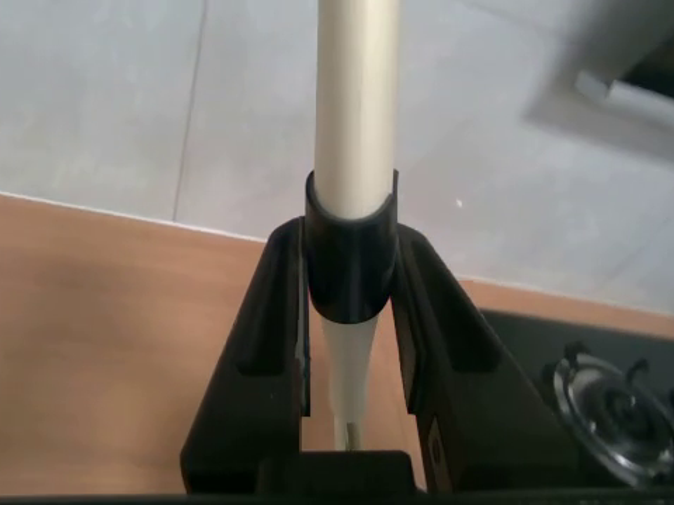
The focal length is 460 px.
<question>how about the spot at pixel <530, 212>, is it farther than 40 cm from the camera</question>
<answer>yes</answer>
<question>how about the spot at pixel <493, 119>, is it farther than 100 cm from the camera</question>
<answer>no</answer>
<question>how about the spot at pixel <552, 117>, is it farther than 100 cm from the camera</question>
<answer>no</answer>
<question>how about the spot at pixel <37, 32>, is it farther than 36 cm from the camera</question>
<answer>yes</answer>
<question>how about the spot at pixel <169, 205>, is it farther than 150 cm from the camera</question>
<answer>no</answer>
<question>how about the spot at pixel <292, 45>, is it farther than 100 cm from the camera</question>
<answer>no</answer>
